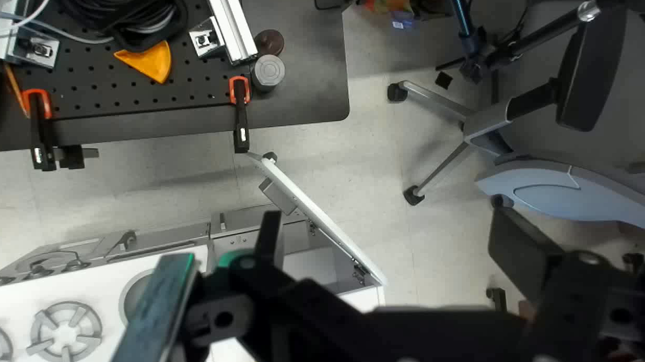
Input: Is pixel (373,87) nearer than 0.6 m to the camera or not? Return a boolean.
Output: False
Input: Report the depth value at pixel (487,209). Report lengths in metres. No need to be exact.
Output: I'd estimate 1.60 m.
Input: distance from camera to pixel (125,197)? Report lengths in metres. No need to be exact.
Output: 1.23 m or so.
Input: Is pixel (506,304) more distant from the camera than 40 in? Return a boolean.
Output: True
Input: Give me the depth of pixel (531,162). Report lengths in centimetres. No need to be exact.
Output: I'd say 86 cm.
